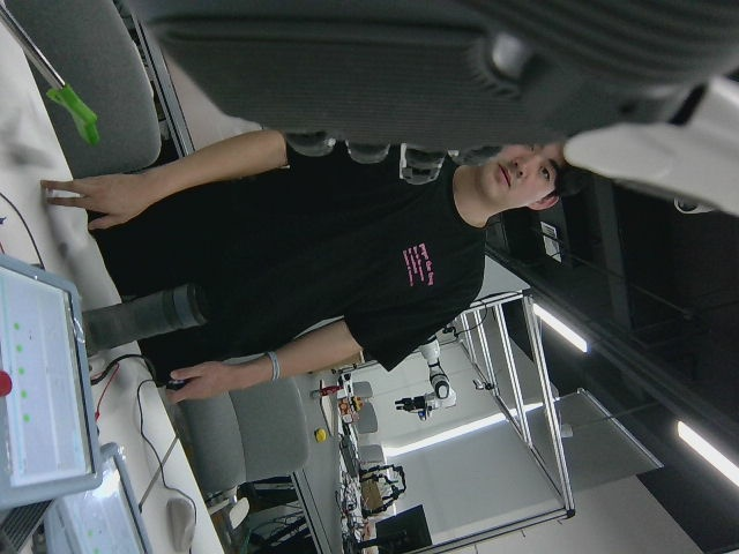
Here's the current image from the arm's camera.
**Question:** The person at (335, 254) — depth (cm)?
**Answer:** 142.7

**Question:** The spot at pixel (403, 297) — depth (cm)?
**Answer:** 151.7

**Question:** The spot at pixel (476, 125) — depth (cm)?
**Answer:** 11.2

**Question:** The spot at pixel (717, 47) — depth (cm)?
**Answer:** 7.5

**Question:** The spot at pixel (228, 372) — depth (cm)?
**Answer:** 138.4

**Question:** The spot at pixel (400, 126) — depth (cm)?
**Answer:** 11.9

